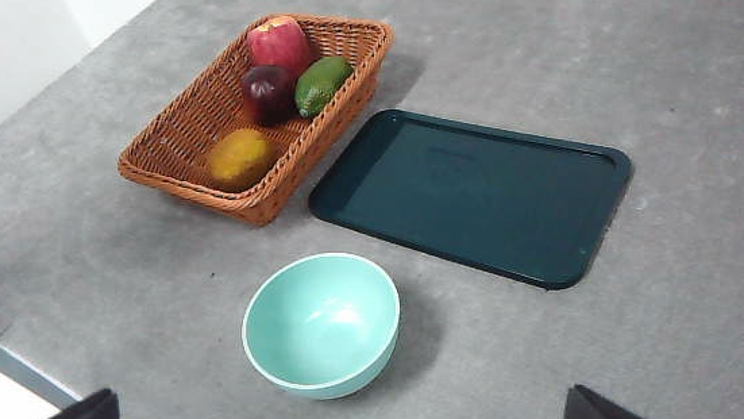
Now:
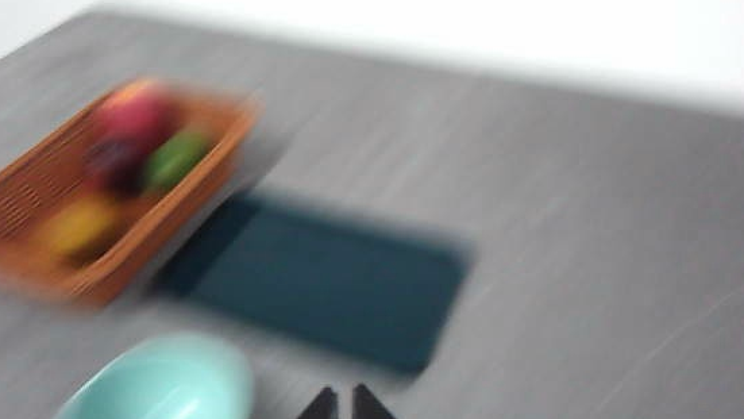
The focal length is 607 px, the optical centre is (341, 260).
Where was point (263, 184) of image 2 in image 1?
[407, 101]
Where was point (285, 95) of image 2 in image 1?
[425, 6]
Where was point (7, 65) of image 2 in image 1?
[161, 8]
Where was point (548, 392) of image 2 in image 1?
[726, 299]
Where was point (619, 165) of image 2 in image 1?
out of view
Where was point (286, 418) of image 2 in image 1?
[441, 325]
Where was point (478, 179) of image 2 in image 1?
[643, 76]
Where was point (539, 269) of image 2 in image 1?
[716, 170]
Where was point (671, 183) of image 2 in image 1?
out of view
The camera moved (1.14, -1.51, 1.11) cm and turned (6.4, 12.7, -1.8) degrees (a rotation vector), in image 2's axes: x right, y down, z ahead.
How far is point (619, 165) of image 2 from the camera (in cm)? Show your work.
Same point in image 1: out of view, so can't triangulate
Estimated depth: about 67.4 cm
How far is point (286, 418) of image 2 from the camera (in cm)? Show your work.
Same point in image 1: (441, 325)
Lens distortion: small
Without the rotation = (441, 325) rotated by (-6.4, -12.7, 1.8) degrees = (303, 395)
Disparity in y = 395 - 418 = -23 px
Pixels from centre = 395 - 260 = 135 px
Depth = (focal length * move down - pixels from centre * move ahead) / disparity = (607 * (-1.51) - 135 * 1.11) / (-23) = (-916.57 - 149.85) / (-23) = -1066.42 / (-23) = 46.4 cm
